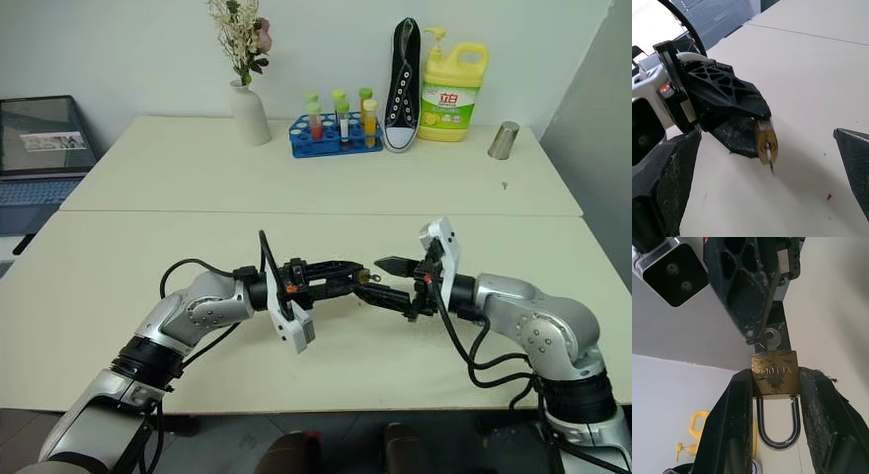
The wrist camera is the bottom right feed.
(1) How far into the scene is the key seen at column 771, row 338, counting from the camera (inches)? A rough figure will do. Just the number.
Solution: 4
(2) The brass padlock seen at column 775, row 374: how wide (inches)? A rough figure will do. Just the number.
Solution: 1
(3) Q: distance between the brass padlock seen at column 775, row 374 and the key seen at column 771, row 338 (inches)? A rough figure will do. Just the number.
Solution: 1
(4) I'd like the distance from the camera to the brass padlock seen at column 775, row 374. I need it in inches. A rough figure will do. Just the number.
Solution: 4
